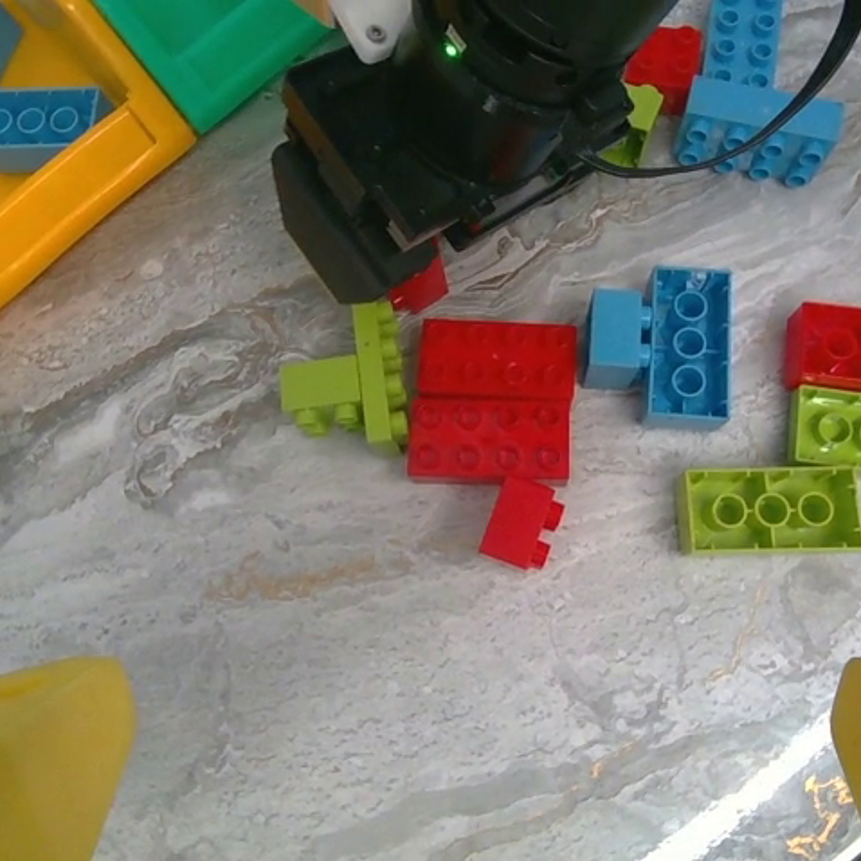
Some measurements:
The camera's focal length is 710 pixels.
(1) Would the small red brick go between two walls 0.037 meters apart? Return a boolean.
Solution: True
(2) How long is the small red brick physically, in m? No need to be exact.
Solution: Roughly 0.03 meters.
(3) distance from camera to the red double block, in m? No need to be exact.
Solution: Roughly 0.29 meters.
